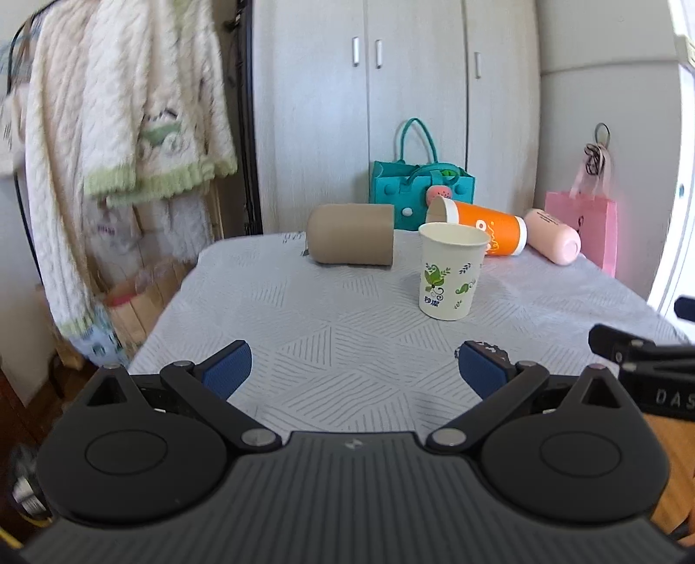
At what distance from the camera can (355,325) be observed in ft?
0.968

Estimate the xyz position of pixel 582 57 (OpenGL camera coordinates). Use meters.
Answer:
(0.797, 0.730, -0.714)

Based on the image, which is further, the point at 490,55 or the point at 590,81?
the point at 490,55

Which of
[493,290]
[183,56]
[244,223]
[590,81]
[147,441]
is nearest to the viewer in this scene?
[147,441]

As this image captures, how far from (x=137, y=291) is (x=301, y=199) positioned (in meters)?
0.614

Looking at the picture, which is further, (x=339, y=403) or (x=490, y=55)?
(x=490, y=55)

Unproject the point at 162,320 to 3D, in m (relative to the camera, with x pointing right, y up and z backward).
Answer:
(-0.190, -0.052, -0.283)

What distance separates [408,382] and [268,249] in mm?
305

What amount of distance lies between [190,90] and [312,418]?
80.0cm

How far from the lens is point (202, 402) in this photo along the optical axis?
7.1cm

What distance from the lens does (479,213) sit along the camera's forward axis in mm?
406

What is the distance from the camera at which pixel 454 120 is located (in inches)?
38.45

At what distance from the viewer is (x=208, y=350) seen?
25.6 cm

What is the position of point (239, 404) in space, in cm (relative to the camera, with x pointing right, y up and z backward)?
(-7.8, -9.5, -20.2)

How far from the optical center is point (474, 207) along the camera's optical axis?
16.30 inches

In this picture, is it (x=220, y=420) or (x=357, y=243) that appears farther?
(x=357, y=243)

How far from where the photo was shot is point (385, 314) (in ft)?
1.021

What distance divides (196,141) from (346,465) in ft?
2.548

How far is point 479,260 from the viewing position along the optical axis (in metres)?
0.274

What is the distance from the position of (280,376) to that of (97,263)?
1.327 m

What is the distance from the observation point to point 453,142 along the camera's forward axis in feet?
3.306

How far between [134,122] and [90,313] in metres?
0.517

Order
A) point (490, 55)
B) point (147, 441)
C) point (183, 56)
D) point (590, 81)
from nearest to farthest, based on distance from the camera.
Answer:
point (147, 441), point (183, 56), point (590, 81), point (490, 55)
